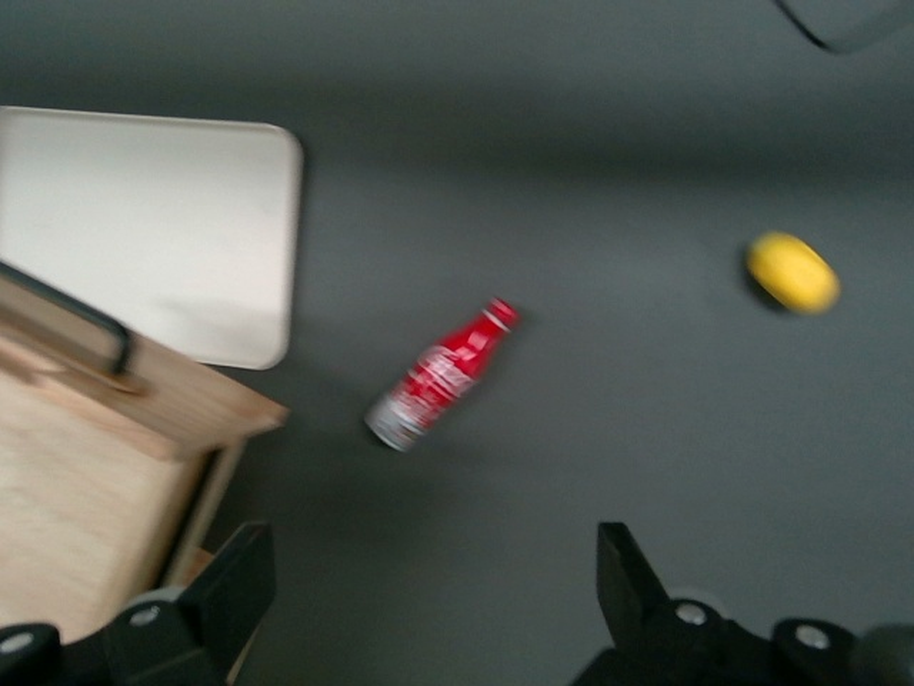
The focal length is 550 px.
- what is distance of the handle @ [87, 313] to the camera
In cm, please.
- Close to 32.6 centimeters.
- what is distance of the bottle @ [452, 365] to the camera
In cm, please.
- Close to 55.7 centimeters.
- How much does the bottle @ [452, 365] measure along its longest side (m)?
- About 0.195 meters.
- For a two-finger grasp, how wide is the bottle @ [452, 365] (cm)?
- Somewhere near 6.0 centimeters.
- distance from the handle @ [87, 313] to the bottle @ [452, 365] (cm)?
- Somewhere around 31.7 centimeters.
